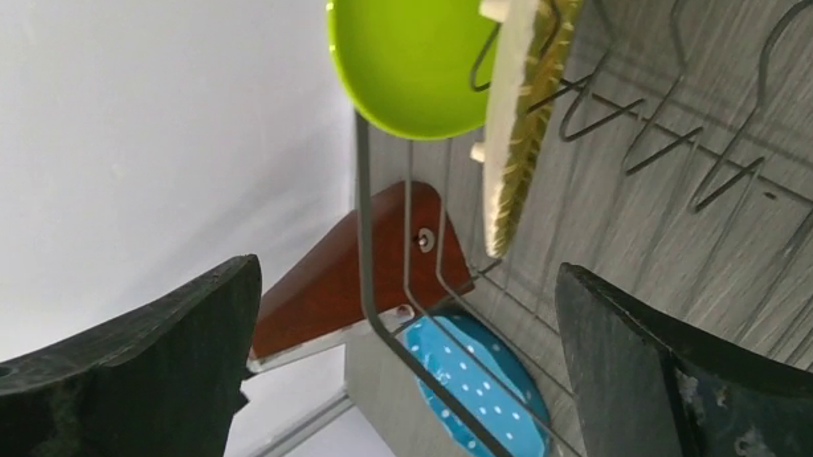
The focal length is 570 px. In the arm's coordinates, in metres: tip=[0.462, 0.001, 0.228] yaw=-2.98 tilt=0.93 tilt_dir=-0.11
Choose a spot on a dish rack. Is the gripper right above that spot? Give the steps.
Dish rack: at (752, 183)
Spot straight below the gripper: (782, 74)
Gap right in the image ~ 0.012 m (as if seen from straight overhead; perspective puts the point's pixel left of the landing spot)
Gap up in the image ~ -0.045 m
Image right, in the arm's axes = (cos(yaw), sin(yaw)) = (cos(-2.98), sin(-2.98)) = (-0.987, -0.161)
Image up, in the arm's axes = (-sin(yaw), cos(yaw)) = (0.161, -0.987)
Move = gap right * image right + gap up * image up = 0.012 * (-0.987, -0.161) + (-0.045) * (0.161, -0.987) = (-0.019, 0.042) m
Goal = tip + move = (0.462, 0.001) + (-0.019, 0.042) = (0.443, 0.043) m
Length of the move = sqrt((-0.019)**2 + 0.042**2) = 0.046 m
Lined up (within 0.02 m)? 0.046 >= 0.02, so no
